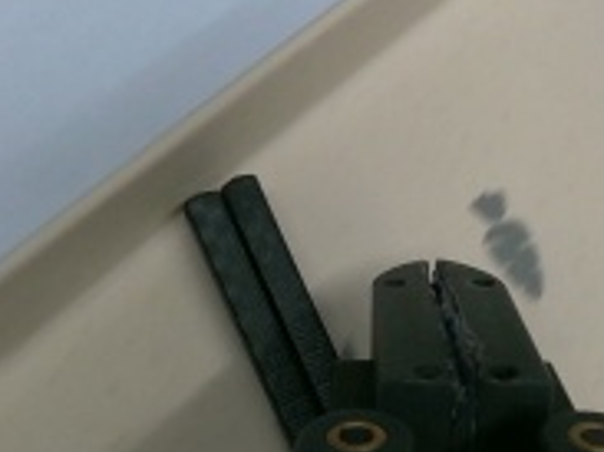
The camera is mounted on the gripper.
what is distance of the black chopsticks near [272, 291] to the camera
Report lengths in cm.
12 centimeters
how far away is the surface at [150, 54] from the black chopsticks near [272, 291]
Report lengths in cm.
5 centimeters
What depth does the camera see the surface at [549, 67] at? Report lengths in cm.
14 centimeters
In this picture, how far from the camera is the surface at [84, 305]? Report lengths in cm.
12 centimeters
